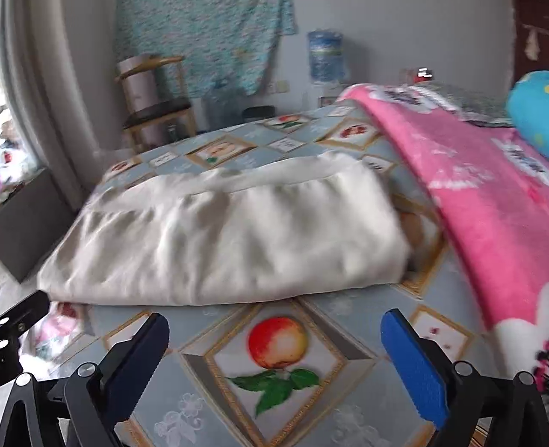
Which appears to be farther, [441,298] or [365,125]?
[365,125]

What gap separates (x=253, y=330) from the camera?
23.9 cm

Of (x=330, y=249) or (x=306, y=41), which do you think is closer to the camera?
(x=330, y=249)

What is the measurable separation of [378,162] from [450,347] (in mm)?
319

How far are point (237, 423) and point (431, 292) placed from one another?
22.4 centimetres

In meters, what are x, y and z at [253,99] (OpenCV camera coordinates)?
(-0.161, -0.977, 1.906)

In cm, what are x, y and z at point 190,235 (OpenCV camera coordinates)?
(-10.3, 1.4, 30.9)

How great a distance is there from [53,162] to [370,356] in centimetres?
177.8

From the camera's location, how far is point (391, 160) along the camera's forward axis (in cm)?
41.5

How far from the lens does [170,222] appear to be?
33.2cm

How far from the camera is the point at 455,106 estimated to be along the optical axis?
1.930 feet

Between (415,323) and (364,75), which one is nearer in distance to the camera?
(415,323)

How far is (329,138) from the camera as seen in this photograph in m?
0.542

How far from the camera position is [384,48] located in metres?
1.642

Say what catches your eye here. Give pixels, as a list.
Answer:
- pink blanket [532,224]

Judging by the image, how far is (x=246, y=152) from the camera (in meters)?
0.546

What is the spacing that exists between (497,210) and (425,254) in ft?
0.519

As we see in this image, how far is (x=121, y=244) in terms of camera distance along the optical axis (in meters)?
0.325
